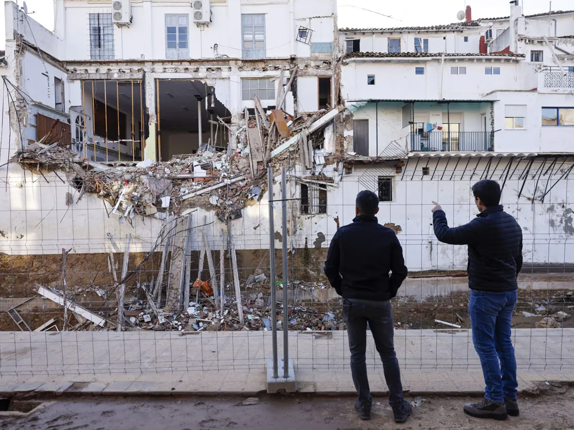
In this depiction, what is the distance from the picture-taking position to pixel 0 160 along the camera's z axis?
18.4 metres

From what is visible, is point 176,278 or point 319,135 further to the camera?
point 319,135

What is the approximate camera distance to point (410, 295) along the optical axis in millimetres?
12760

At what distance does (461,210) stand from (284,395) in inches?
647

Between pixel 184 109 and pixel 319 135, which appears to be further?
pixel 184 109

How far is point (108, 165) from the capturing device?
20.6 metres

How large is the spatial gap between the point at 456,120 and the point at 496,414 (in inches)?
782

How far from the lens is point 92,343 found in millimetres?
5866

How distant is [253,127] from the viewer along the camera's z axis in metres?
20.7

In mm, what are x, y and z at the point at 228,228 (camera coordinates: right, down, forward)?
(-2406, 563, 18004)

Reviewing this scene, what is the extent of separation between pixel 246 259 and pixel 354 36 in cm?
1656

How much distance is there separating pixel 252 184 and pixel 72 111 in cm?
1041

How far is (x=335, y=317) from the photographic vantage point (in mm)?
13257

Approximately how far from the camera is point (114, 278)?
15595mm

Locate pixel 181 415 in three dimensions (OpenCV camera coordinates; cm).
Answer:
(-97, 185, 401)

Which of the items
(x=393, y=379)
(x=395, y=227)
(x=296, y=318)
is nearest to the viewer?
(x=393, y=379)

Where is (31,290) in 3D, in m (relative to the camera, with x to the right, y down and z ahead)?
(-9.45, 2.80, 16.08)

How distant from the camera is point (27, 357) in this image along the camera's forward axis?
17.9 ft

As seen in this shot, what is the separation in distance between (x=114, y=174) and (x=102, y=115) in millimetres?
8038

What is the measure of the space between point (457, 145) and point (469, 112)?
6.14 ft

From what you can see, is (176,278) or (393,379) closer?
(393,379)

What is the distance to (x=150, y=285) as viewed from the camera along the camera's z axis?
44.6 feet

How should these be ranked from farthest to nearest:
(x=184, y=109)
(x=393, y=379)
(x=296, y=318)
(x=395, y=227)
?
(x=184, y=109) > (x=395, y=227) > (x=296, y=318) > (x=393, y=379)
